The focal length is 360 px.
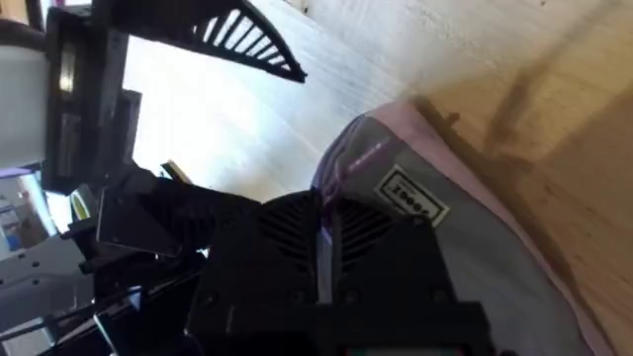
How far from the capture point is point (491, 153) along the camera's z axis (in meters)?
0.218

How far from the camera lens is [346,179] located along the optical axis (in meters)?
0.217

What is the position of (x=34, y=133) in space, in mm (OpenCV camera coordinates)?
(-139, -19, 175)

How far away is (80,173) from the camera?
0.646 ft

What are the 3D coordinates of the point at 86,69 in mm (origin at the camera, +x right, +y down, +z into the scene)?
(-113, -50, 174)

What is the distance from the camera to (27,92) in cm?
16.5

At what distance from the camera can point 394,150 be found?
216 millimetres

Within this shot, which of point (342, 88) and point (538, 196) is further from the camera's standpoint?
point (342, 88)

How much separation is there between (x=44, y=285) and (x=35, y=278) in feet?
0.035

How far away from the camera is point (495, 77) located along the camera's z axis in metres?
0.205

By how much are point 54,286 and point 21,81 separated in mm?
269

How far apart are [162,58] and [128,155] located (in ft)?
0.831

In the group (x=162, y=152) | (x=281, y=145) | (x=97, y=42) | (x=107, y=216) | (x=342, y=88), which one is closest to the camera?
(x=97, y=42)

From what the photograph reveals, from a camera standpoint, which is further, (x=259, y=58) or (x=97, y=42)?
(x=259, y=58)

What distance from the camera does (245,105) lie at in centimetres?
36.1

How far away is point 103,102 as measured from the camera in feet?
0.607

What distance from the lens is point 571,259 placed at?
20.5cm

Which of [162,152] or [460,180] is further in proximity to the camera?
[162,152]

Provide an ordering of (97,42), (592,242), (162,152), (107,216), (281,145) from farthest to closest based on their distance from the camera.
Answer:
(162,152)
(281,145)
(107,216)
(592,242)
(97,42)

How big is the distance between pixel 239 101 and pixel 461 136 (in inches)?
8.84

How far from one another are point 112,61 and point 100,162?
0.058m

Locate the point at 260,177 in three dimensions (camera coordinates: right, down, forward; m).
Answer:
(-0.063, 0.005, 0.377)
